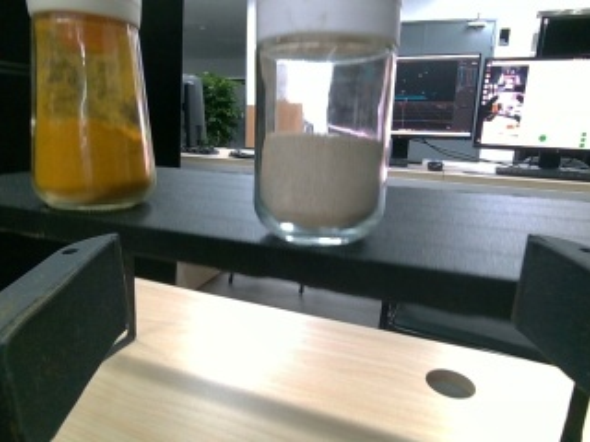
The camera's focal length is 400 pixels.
distance the spot at pixel x=389, y=267 to the spot at pixel x=117, y=137 (centimetres): 16.4
distance the spot at pixel x=277, y=58 to the spot at pixel x=319, y=150 (centimetres): 4.1
distance the spot at pixel x=152, y=24 to the spot at pixel x=48, y=83 (centimetres): 146.2
the spot at pixel x=48, y=83 vs the spot at pixel x=319, y=150 farther: spot at pixel x=48, y=83
shallower of the spot at pixel x=117, y=137 and the spot at pixel x=419, y=32: spot at pixel x=117, y=137
